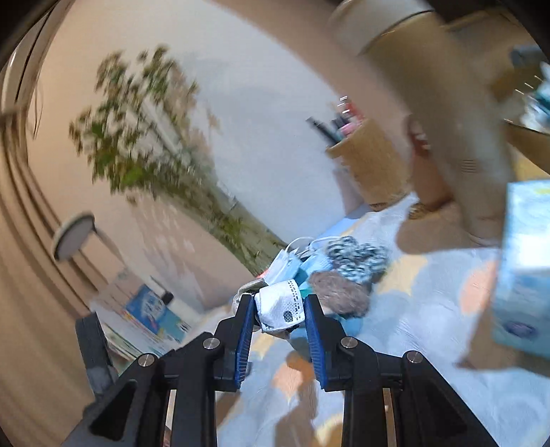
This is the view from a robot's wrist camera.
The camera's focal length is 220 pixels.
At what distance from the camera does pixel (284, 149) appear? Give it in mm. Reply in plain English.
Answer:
From where the picture was taken, pixel (284, 149) is about 376 mm away.
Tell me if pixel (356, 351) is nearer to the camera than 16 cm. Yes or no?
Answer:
Yes
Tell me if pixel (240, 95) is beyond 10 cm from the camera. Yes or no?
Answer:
Yes
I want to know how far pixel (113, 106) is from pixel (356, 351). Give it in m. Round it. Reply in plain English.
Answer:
Pixel (113, 106) and pixel (356, 351) are 0.45 m apart.
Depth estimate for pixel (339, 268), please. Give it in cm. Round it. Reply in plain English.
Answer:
In camera coordinates, pixel (339, 268) has a depth of 20 cm.
